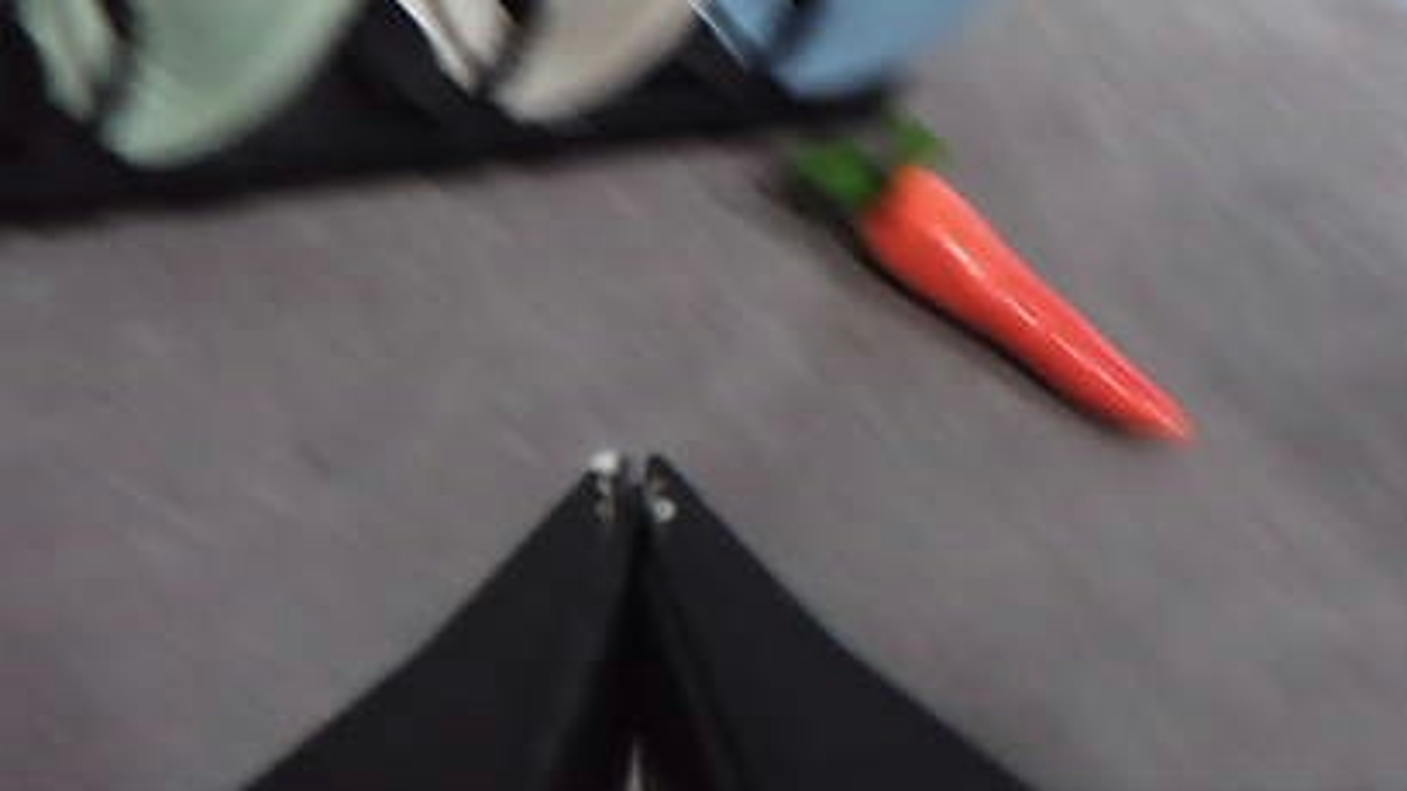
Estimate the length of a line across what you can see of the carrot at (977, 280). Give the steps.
True size ~ 14.9 cm
Endpoints: (852, 145), (1111, 425)
Size in pixels = sqrt((1111 - 852)**2 + (425 - 145)**2) = 381 px
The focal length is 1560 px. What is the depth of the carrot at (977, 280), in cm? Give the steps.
Distance from the camera = focal length * true size / size in pixels = 1560 * 14.9 / 381 = 61.0 cm
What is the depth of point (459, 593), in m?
0.443
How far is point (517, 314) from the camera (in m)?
0.540
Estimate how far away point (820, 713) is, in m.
0.088
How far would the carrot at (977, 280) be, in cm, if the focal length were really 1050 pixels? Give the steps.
Distance from the camera = focal length * true size / size in pixels = 1050 * 14.9 / 381 = 41.1 cm
